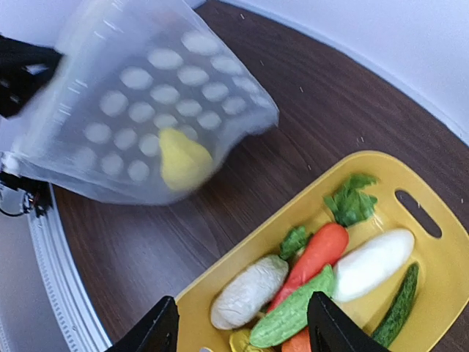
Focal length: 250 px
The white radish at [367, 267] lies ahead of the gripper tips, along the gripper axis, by 119 millimetres.
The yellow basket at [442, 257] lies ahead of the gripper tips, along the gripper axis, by 94 millimetres.
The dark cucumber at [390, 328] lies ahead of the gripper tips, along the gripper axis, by 61 millimetres.
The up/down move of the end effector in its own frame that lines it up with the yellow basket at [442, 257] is 87 millimetres down.
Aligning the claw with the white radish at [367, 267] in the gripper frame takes 145 millimetres to the right and 108 millimetres down.
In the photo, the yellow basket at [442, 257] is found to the right of the gripper.
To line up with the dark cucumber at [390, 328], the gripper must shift right.
